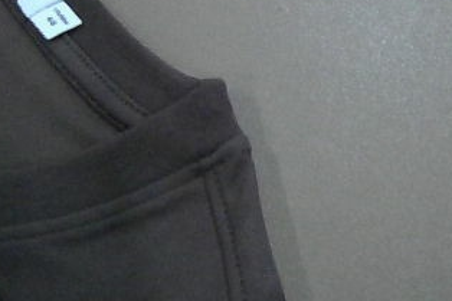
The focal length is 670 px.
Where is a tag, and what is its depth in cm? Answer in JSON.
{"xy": [43, 6], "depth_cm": 20.8}
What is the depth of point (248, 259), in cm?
17.2
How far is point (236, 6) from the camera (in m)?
0.21
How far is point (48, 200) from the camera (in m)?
0.18
